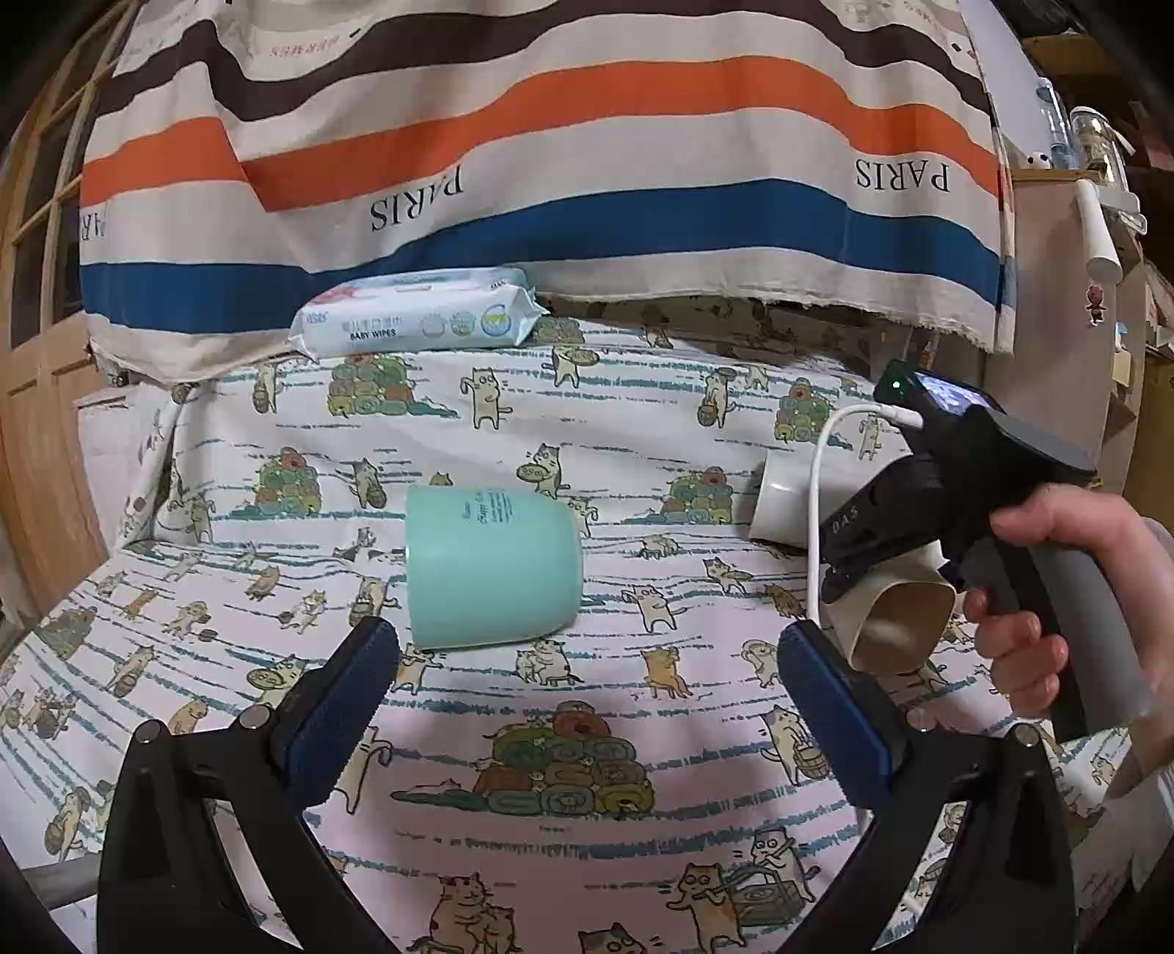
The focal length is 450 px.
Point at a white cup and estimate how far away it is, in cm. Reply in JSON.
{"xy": [789, 494], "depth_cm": 35.0}
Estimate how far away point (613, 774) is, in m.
0.173
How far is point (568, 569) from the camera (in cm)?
23.0
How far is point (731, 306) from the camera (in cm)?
51.4
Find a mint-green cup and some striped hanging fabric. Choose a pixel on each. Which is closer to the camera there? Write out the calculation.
Mint-green cup: at (492, 566), depth ≈ 21.3 cm
Striped hanging fabric: at (550, 132), depth ≈ 32.0 cm
Comparison: 21.3 < 32.0
Closer to the camera: mint-green cup
